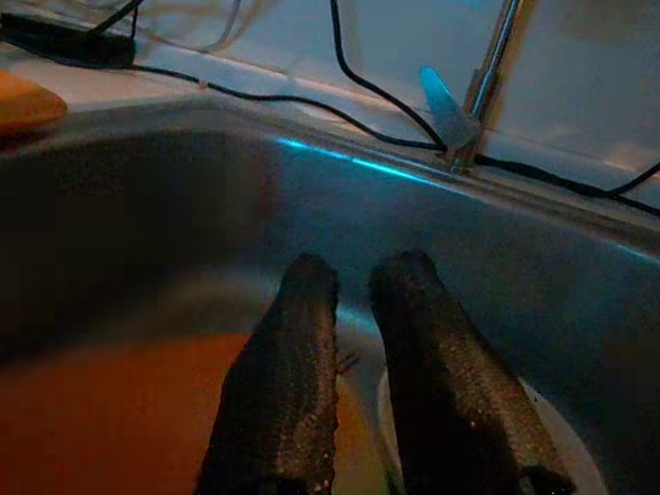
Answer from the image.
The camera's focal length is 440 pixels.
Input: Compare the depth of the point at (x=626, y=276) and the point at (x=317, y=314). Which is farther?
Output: The point at (x=626, y=276) is further.
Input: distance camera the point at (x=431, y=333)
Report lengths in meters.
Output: It's 0.069 metres away.
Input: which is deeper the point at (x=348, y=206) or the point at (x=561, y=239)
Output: I think the point at (x=348, y=206).
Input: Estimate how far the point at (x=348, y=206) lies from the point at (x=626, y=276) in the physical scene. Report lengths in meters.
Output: Around 0.230 metres.
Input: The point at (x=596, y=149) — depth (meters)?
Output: 0.407 metres from the camera.
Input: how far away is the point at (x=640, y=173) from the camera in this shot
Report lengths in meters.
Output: Looks like 0.396 metres.
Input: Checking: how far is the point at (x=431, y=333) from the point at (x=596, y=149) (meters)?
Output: 0.427 metres
